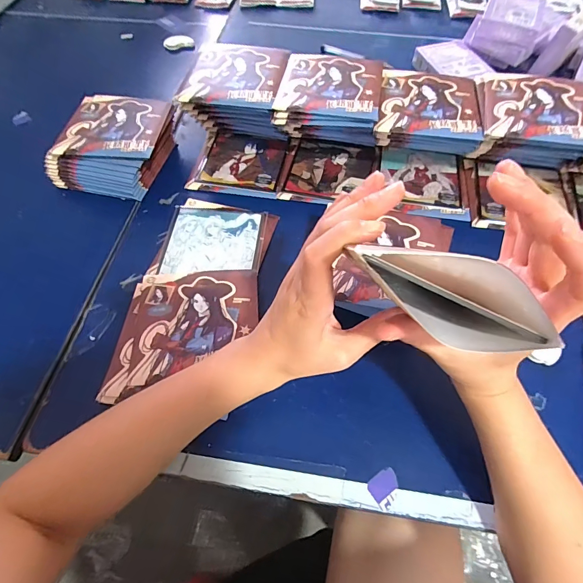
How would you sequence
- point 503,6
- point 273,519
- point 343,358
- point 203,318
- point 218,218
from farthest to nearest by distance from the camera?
point 273,519, point 503,6, point 218,218, point 203,318, point 343,358

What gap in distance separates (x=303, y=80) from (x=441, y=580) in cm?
57.6

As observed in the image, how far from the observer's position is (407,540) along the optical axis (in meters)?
0.391

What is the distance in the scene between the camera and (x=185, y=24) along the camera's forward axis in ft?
2.350

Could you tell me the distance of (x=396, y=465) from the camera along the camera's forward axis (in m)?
0.307

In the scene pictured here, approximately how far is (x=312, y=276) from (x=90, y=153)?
1.202ft

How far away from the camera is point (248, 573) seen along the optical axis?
1.612 feet

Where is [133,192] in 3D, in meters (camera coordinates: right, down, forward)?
(-0.194, -0.121, 0.450)

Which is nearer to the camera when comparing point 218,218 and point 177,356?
point 177,356

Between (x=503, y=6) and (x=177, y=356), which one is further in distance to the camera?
(x=503, y=6)

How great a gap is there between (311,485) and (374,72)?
0.460 meters

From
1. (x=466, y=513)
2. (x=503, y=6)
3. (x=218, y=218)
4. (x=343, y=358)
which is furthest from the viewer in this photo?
(x=503, y=6)

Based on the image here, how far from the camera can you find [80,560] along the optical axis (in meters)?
0.923

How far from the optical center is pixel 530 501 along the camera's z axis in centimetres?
24.2

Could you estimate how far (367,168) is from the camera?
19.05 inches

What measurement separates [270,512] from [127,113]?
0.937 m

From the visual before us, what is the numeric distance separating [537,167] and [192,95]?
0.455m

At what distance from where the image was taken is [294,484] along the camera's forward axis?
303 mm

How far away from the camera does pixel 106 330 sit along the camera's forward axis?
0.376 m

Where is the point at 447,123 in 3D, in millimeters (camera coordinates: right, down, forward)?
(174, -187, 410)

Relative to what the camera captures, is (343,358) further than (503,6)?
No

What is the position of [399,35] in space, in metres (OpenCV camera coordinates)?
(0.197, -0.466, 0.669)

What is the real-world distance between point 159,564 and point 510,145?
1140mm
